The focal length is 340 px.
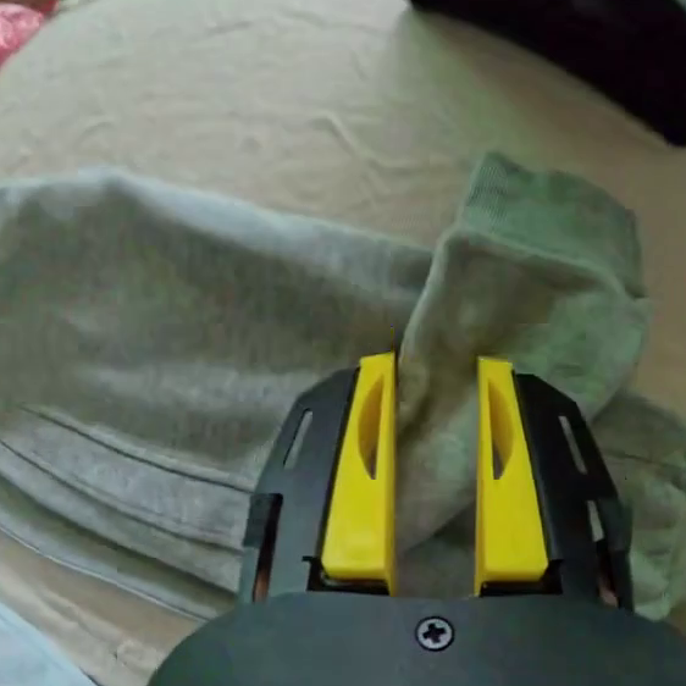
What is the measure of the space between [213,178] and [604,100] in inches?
15.06

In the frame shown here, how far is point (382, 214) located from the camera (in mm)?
224

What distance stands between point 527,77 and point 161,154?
337 millimetres

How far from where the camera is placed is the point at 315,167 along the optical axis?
23.5 centimetres

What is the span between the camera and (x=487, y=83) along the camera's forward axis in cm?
24.2

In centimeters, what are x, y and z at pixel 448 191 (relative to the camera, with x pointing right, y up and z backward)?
(7.0, 11.0, -22.3)

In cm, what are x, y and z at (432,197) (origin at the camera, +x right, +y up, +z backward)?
(5.8, 10.4, -22.3)

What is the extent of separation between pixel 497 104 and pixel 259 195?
0.213m

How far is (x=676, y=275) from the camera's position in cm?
19.8

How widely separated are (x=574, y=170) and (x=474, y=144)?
3.55 inches

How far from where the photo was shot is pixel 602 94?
23.7 centimetres

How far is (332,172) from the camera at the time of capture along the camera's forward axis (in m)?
0.233

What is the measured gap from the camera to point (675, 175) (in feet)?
0.706

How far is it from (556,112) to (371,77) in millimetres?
170

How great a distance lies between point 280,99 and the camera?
252 millimetres

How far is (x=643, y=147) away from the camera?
22.3 cm

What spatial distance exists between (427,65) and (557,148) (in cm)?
14.0

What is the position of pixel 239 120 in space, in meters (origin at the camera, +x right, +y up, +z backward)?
(-0.094, 0.181, -0.250)

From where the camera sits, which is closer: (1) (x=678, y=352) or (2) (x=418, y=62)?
(1) (x=678, y=352)

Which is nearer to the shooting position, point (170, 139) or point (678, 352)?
point (678, 352)

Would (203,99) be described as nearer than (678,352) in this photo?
No
